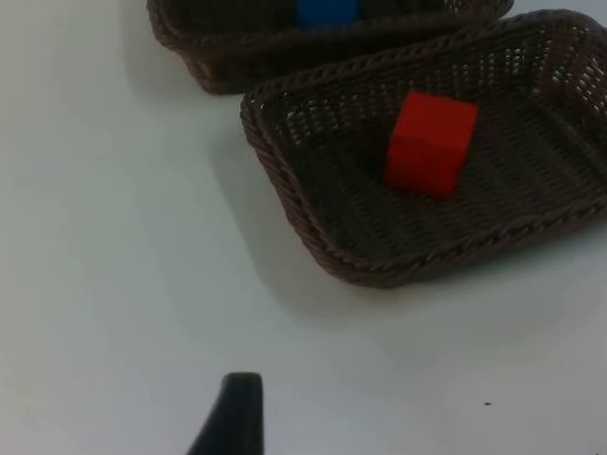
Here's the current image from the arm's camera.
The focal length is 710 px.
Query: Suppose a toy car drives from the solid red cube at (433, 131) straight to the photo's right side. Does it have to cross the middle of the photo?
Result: No
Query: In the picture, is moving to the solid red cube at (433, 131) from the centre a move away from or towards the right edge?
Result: Towards
